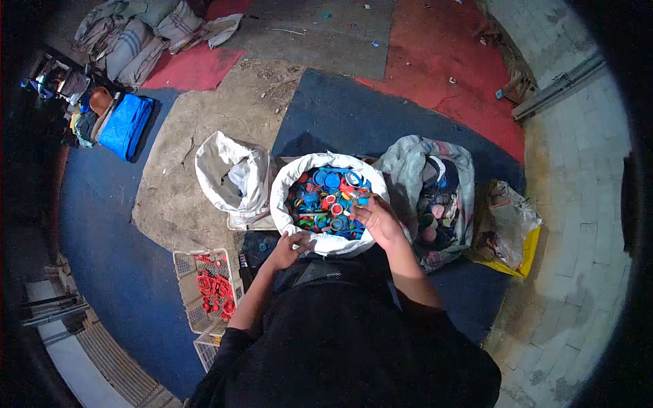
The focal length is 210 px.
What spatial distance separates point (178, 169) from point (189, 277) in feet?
3.273

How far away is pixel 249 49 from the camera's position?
1486 mm

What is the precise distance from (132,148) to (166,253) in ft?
3.565

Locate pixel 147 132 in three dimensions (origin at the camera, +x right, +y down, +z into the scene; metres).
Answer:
(-1.655, -0.699, 1.397)

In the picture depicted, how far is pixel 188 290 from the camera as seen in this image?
2.939 feet

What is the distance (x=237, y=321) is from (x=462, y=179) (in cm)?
96.3

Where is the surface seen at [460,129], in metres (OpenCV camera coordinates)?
(1.248, -0.667, 1.447)

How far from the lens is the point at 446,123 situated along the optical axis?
146.6 cm

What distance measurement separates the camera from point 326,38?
1.586 meters

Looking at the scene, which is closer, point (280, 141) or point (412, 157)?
point (412, 157)

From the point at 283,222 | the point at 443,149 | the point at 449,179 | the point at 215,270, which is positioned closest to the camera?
the point at 283,222

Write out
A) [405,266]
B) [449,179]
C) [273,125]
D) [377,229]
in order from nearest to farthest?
[405,266]
[377,229]
[449,179]
[273,125]

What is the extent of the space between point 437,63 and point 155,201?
3108 mm

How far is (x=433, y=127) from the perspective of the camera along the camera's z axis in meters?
1.475

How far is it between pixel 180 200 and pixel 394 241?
1660 mm

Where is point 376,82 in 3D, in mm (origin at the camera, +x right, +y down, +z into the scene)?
(491, -1062, 1535)

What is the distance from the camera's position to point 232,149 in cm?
73.6

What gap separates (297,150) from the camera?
145.0 centimetres

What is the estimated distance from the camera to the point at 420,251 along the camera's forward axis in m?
0.714

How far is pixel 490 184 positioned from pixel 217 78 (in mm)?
2195

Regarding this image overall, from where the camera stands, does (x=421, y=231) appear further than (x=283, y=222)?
Yes

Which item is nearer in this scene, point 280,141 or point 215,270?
point 215,270

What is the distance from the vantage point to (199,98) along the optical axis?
57.29 inches
